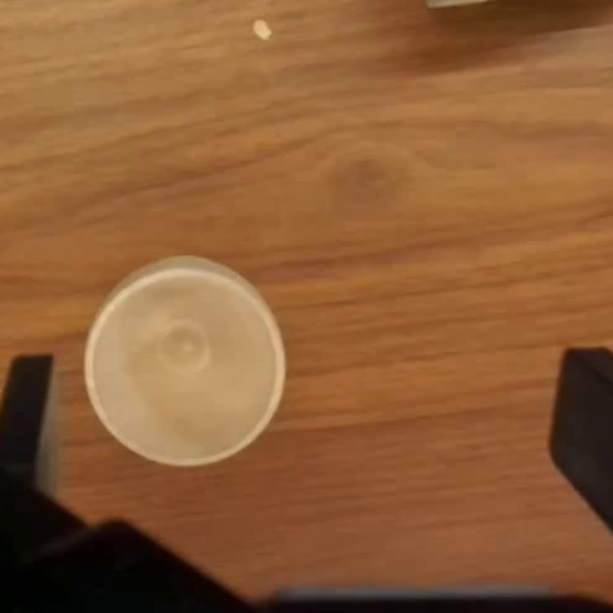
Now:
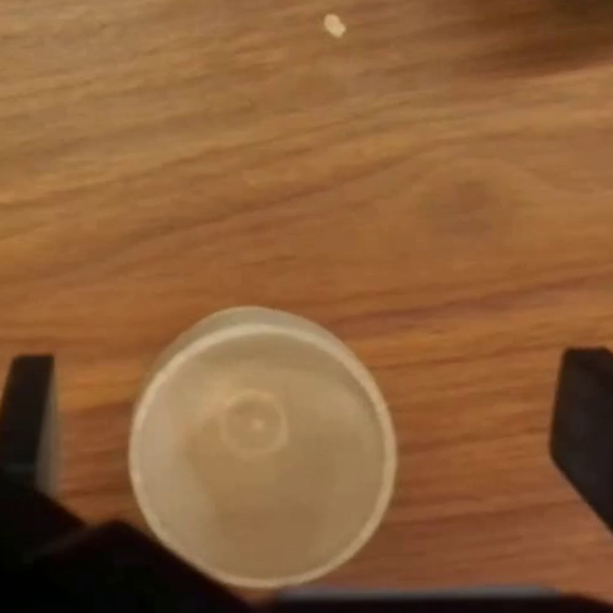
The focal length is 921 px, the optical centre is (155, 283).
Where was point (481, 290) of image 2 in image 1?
[372, 247]
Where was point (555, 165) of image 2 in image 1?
[434, 148]
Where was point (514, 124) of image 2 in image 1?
[402, 115]
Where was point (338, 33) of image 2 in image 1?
[265, 36]
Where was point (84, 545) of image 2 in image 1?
on the gripper
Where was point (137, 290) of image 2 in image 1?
[98, 241]
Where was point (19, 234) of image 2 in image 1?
[2, 192]
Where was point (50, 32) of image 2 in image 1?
[30, 26]
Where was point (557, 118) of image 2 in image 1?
[436, 111]
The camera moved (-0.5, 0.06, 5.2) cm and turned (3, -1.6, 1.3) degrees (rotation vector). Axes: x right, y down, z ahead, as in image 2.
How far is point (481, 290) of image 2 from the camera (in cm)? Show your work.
In image 1: (372, 247)
Lens distortion: small
With the camera's turn undone = (372, 247) rotated by (-3, 1.6, -1.3) degrees = (399, 290)
Parallax in x = 399 − 481 = -82 px
Pixels from centre = 399 − 155 = 244 px
Depth = (focal length × move right − pixels from centre × move ahead) ÷ parallax = (921 × (-0.5) − 244 × 5.2) ÷ (-82) = (-460.5 − 1268.8) ÷ (-82) = -1729.3 ÷ (-82) = 21.1 cm
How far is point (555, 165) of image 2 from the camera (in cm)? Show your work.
In image 1: (434, 148)
Lens distortion: small
With the camera's turn undone = (434, 148) rotated by (-3, 1.6, -1.3) degrees = (458, 189)
Parallax in x = 458 − 555 = -97 px
Pixels from centre = 458 − 155 = 303 px
Depth = (focal length × move right − pixels from centre × move ahead) ÷ parallax = (921 × (-0.5) − 303 × 5.2) ÷ (-97) = (-460.5 − 1575.6) ÷ (-97) = -2036.1 ÷ (-97) = 21.0 cm
